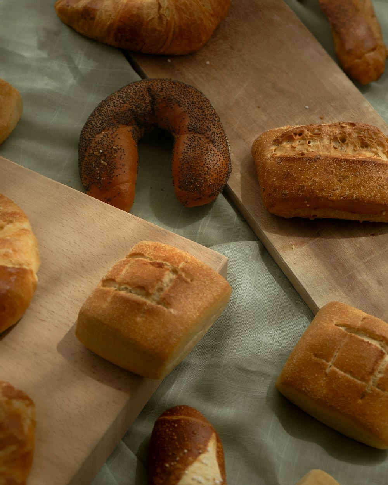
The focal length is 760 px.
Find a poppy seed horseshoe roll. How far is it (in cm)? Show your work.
Location: (141, 119)
Opposite edges: (78, 144), (227, 139)
Size in the image = √((227 − 78)² + (144 − 139)²) = 149 px
Real size ≈ 11.8 cm
Depth = focal length × real size ÷ size in the image = 760 × 11.8 ÷ 149 = 60.2 cm
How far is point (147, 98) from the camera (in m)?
0.614
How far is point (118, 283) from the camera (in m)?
0.488
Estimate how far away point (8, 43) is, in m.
0.682
